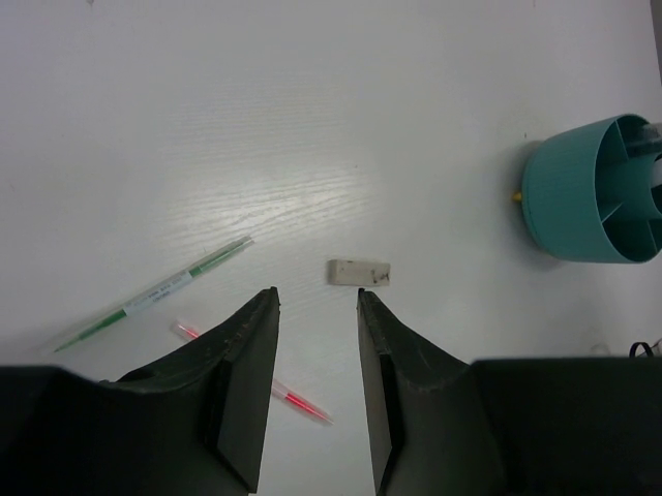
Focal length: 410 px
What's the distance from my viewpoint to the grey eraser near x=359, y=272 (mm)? It's 347 mm away.
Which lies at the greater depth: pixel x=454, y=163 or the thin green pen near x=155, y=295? Pixel x=454, y=163 is the farther one.
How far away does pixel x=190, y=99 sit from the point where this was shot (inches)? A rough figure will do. That's 12 in.
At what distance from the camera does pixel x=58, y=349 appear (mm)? It's about 253 mm away.
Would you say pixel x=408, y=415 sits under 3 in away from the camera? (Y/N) Y.
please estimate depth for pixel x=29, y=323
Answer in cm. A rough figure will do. 25 cm.
